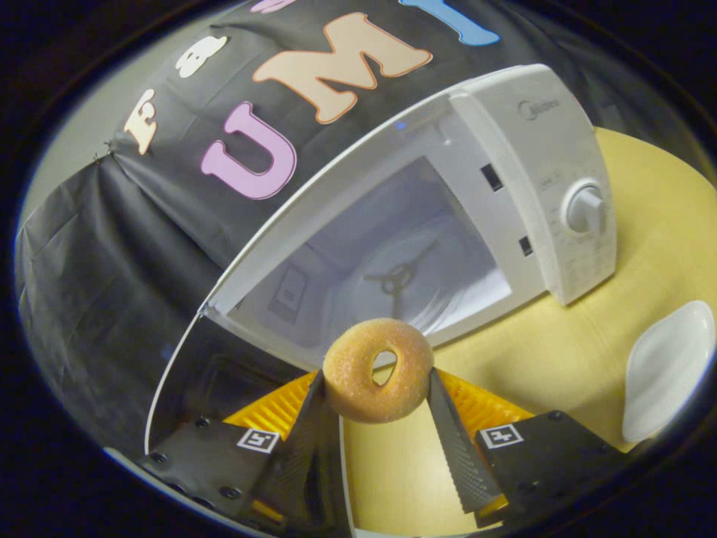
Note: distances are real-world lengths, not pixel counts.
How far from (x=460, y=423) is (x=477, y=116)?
0.18 meters

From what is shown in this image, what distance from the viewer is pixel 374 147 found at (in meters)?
0.13

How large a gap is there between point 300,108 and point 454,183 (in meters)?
0.53

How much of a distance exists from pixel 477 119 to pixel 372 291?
1.007ft

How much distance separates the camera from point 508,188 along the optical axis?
137 mm

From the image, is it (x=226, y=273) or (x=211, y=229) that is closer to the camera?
(x=226, y=273)

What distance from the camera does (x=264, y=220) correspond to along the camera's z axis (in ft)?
2.19

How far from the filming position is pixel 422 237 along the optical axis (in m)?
0.38

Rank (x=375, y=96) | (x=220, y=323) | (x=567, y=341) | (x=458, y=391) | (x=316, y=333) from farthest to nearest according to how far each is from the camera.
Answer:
(x=375, y=96) → (x=316, y=333) → (x=220, y=323) → (x=567, y=341) → (x=458, y=391)

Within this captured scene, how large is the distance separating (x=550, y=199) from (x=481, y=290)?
150 millimetres

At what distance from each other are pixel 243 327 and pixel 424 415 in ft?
0.81

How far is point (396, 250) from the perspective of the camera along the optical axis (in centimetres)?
40.4

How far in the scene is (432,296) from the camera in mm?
282

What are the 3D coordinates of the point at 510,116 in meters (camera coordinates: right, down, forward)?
(0.082, -0.098, 0.085)

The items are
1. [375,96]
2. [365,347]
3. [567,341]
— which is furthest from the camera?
[375,96]

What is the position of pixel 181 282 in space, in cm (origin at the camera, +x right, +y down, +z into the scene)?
(-58.8, 4.4, 62.9)

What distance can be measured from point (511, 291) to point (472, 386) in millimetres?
149

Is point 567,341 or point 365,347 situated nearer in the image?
point 365,347

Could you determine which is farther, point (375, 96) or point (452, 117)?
point (375, 96)

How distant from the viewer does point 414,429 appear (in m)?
0.21

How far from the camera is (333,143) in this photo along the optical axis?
50.7 centimetres

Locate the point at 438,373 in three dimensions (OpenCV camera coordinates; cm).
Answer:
(4.8, 7.3, 12.7)

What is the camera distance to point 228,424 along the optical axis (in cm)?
6.6
